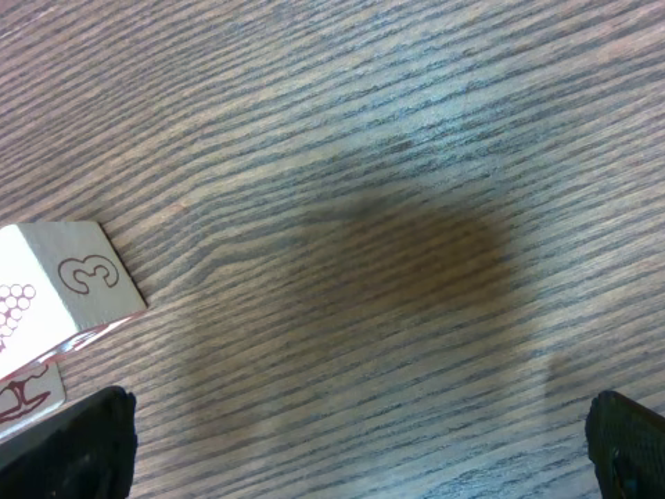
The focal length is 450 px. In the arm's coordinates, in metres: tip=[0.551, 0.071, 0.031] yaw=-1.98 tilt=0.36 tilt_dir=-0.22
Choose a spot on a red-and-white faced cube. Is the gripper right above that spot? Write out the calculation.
Red-and-white faced cube: at (36, 291)
Going straight down, the gripper lands at: (381, 360)
Gap right in the picture: about -0.082 m
Gap up in the picture: about 0.023 m
Picture right, in the arm's axes = (cos(yaw), sin(yaw)) = (cos(-1.98), sin(-1.98)) = (-0.398, -0.917)
Picture up, in the arm's axes = (-sin(yaw), cos(yaw)) = (0.917, -0.398)
Move = gap right * picture right + gap up * picture up = -0.082 * (-0.398, -0.917) + 0.023 * (0.917, -0.398) = (0.054, 0.066) m
New position = tip + move = (0.551, 0.071) + (0.054, 0.066) = (0.605, 0.137) m
Length of the move = sqrt(0.054^2 + 0.066^2) = 0.085 m
Lined up (within 0.02 m)? 0.085 >= 0.02, so no
